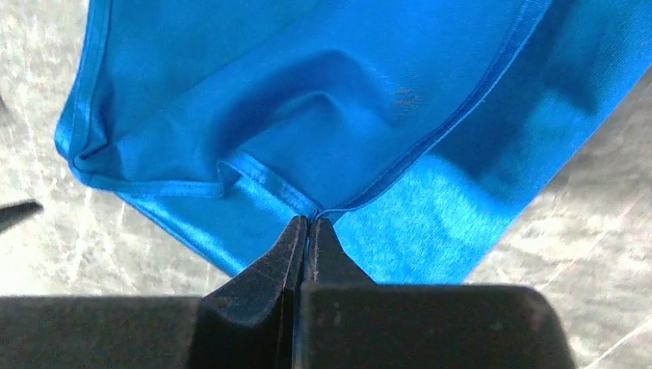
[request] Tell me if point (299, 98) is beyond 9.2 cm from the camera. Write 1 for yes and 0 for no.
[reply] 1
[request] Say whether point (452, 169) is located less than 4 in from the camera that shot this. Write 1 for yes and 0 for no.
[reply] 0
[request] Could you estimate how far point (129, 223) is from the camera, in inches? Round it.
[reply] Roughly 11 in.
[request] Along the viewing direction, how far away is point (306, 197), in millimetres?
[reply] Roughly 187 mm.
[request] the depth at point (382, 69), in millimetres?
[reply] Roughly 170 mm.
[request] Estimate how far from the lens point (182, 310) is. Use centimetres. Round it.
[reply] Roughly 3 cm.
